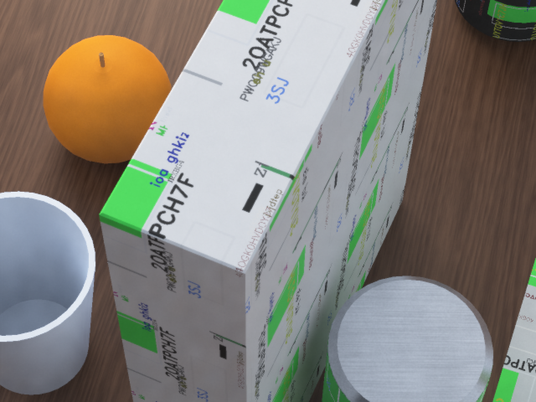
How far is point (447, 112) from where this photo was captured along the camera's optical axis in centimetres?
85.6

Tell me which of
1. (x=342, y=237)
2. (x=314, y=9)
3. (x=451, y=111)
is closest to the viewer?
(x=314, y=9)

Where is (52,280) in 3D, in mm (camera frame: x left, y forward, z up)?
(112, 773, -41)

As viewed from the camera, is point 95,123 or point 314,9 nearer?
point 314,9

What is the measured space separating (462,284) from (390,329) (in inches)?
5.68

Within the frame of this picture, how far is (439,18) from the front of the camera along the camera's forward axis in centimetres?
88.9

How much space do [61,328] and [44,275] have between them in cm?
8.3

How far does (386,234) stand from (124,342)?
26.0 centimetres

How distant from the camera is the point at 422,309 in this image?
0.67 meters

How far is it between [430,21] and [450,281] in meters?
0.18

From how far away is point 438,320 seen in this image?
66.9 centimetres

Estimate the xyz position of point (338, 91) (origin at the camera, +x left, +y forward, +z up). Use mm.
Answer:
(-25, 527, 39)

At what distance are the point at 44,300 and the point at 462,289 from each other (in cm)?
22.3

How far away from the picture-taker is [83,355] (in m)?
0.76

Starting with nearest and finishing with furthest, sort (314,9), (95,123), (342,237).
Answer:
(314,9)
(342,237)
(95,123)

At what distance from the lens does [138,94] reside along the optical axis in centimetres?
79.0

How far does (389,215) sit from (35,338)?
0.690 ft

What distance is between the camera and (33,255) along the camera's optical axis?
2.487ft

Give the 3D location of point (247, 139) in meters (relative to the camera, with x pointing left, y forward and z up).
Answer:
(0.007, 0.515, 0.021)

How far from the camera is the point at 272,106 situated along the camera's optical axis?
1.711ft

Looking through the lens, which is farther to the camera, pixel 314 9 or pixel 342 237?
pixel 342 237

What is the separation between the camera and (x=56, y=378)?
0.75 metres
